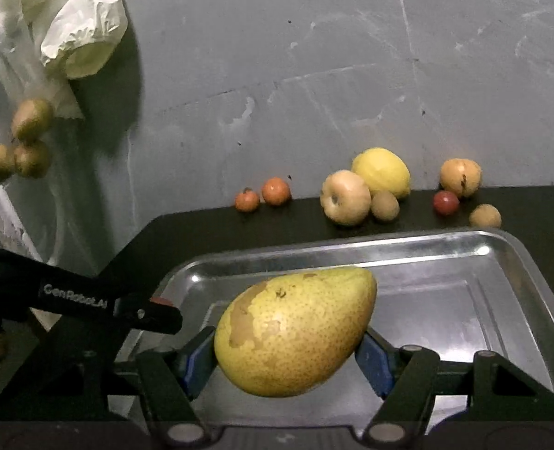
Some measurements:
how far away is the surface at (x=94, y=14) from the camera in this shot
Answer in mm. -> About 302 millimetres
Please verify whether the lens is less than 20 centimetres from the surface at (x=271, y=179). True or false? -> False
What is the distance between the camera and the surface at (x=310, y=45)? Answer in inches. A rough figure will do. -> About 13 inches
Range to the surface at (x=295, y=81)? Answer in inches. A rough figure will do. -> About 14 inches
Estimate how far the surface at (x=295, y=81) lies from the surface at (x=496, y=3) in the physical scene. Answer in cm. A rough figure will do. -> About 24 centimetres
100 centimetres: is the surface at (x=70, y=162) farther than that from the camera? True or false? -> False
